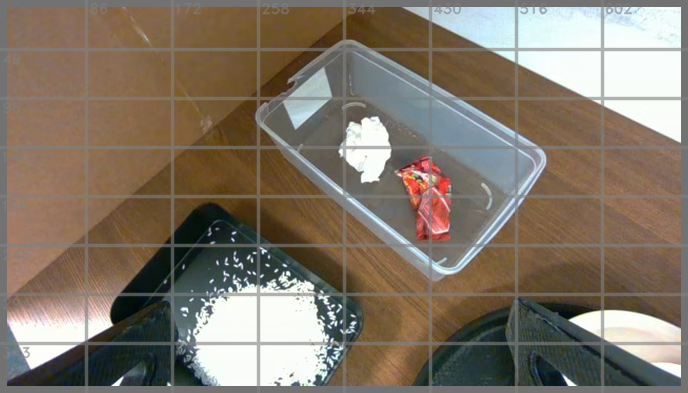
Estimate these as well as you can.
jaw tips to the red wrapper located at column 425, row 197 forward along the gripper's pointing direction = 322 millimeters
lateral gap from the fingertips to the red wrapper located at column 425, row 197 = 101 millimeters to the right
